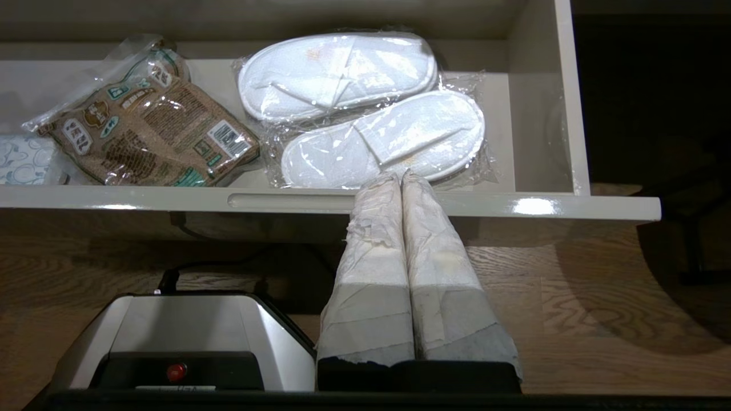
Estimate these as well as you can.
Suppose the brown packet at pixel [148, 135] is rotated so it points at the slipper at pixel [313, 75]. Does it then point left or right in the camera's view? right
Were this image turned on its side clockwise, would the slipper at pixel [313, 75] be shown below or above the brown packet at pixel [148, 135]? below
